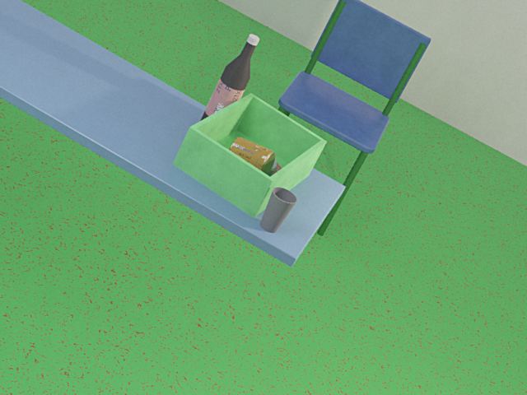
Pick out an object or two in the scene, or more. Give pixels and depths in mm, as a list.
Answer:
- cup (277,209): 3087 mm
- bottle (232,80): 3363 mm

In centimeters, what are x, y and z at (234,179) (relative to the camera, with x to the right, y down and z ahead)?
(-7.5, -4.6, 314.5)

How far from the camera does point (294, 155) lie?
11.377ft

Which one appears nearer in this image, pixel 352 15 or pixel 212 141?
pixel 212 141

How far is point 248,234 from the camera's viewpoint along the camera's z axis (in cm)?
309.8

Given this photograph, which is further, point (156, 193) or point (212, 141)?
point (156, 193)

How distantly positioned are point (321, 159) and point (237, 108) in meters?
2.359

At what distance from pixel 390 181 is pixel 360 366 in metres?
1.566

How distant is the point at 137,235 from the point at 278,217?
153.9cm

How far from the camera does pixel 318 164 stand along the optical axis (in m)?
5.669

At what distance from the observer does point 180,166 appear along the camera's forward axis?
10.498ft

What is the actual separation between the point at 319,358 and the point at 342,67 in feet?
4.630

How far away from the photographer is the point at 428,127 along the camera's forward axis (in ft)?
21.629

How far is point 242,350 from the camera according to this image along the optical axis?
424.0 centimetres

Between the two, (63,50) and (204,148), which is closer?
(204,148)

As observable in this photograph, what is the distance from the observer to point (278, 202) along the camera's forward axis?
10.095 ft

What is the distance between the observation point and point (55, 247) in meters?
4.275

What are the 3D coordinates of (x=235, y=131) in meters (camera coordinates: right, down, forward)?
(-0.082, -0.190, 3.509)
